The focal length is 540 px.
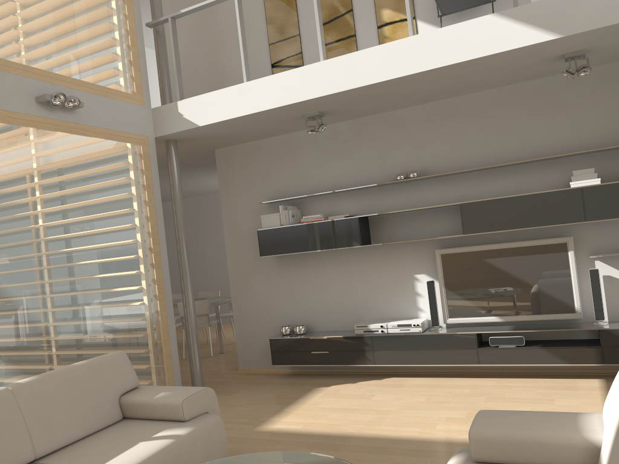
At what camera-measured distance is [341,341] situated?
18.1 ft

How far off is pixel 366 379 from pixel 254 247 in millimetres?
1984

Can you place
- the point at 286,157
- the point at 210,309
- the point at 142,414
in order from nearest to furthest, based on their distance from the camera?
the point at 142,414
the point at 286,157
the point at 210,309

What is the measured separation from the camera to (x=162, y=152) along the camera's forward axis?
630 cm

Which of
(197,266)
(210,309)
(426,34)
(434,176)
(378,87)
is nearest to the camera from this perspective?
(426,34)

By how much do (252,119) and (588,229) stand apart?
10.6ft

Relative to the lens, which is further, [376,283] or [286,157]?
[286,157]

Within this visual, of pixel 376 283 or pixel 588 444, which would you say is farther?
pixel 376 283

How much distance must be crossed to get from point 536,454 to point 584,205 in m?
2.94

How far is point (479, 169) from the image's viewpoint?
5.01 metres

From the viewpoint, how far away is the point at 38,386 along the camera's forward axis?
123 inches

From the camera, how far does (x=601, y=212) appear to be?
445 cm

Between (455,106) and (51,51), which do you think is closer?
(51,51)

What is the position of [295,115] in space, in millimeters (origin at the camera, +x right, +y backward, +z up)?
(-133, -5243, 1138)

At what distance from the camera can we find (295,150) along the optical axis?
19.7 feet

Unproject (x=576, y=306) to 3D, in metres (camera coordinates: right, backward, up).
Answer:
(2.36, -4.74, -0.65)

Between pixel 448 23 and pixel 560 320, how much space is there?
9.86 feet

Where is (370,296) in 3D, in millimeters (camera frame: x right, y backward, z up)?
(643, -5677, -682)

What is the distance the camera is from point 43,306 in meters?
4.13

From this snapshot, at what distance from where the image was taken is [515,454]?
2.21 metres

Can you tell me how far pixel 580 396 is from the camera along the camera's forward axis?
4227 mm

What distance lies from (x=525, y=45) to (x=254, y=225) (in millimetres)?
3491

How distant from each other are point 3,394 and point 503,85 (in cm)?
463
